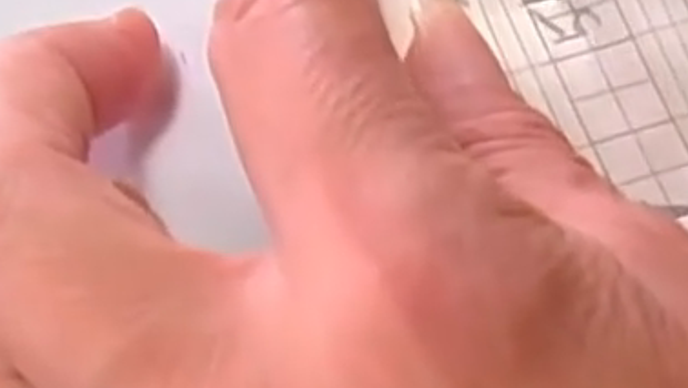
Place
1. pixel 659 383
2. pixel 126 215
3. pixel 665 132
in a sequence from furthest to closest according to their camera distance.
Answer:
pixel 665 132 > pixel 126 215 > pixel 659 383

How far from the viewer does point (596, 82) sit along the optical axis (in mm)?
162

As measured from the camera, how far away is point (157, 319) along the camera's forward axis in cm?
10.4

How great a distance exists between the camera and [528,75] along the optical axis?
16.2 centimetres

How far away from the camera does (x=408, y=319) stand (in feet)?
0.288

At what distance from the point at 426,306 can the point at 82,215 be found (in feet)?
0.131

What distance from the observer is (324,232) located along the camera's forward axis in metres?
0.095

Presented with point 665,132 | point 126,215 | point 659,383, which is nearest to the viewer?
point 659,383

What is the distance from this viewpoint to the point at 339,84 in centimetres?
10.5

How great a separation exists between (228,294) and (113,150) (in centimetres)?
4.6

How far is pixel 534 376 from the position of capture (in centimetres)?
8.8

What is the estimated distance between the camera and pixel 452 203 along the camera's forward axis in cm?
9.4

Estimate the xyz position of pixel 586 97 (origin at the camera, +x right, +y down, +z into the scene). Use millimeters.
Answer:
(35, -14, 161)

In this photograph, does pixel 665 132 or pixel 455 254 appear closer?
pixel 455 254

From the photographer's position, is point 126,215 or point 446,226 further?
point 126,215

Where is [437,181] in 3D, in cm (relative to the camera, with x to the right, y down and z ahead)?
(0.8, -0.1, 9.6)

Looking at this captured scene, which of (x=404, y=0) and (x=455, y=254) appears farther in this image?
(x=404, y=0)

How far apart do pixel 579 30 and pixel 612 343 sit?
0.278 feet

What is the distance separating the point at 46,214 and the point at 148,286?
0.043 ft

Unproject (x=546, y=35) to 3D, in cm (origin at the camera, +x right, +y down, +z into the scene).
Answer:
(3.0, -2.3, 16.5)

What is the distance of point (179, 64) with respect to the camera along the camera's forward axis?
16.1 centimetres
